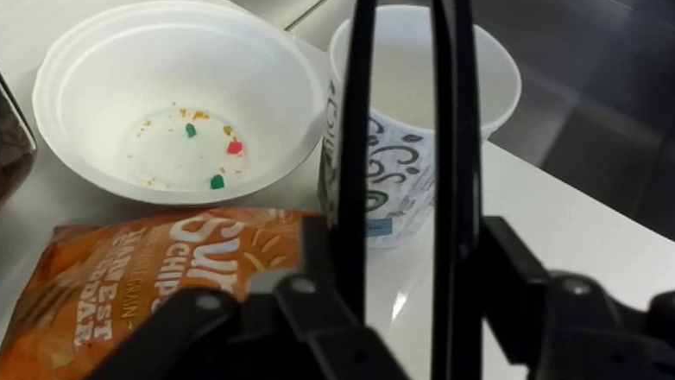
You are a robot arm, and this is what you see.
Let me know the depth of the spot at pixel (494,81).
30.7 cm

I'd like to know the distance between the spot at pixel (494,81) and the patterned paper cup at pixel (403,172).
6.2 cm

need distance the orange chip bag at pixel (159,274) to the white bowl at pixel (92,81)
16.8 cm

